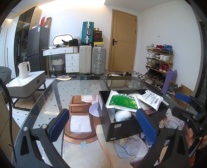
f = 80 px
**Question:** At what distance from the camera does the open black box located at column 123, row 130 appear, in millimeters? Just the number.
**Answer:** 142

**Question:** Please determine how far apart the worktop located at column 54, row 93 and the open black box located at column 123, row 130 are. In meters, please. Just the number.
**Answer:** 0.342

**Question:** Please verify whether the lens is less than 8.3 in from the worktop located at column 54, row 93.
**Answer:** No

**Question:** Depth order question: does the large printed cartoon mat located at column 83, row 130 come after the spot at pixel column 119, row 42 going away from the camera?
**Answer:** No

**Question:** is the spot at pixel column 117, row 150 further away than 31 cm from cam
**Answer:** No

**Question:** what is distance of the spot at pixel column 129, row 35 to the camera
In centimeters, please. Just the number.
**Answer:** 212.2

